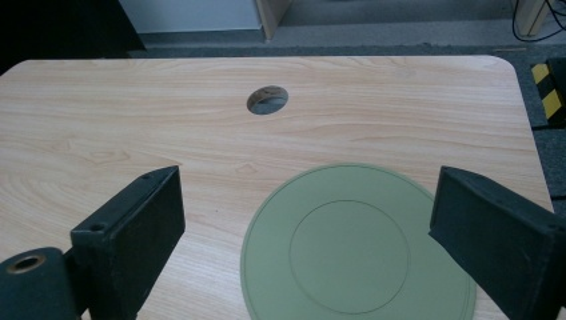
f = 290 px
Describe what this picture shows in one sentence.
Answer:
Two dark gripper fingers reach over a light wood-grain tabletop that has a round green object on it and a round hole near its far edge.
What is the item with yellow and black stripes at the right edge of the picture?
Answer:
A strip of hazard-style marking
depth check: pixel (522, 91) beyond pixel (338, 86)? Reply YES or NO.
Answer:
YES
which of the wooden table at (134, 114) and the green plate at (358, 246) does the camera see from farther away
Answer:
the wooden table
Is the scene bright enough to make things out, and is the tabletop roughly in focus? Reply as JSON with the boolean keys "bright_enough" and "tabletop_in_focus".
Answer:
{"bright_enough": true, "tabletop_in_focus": true}
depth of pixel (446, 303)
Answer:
roughly 178 millimeters
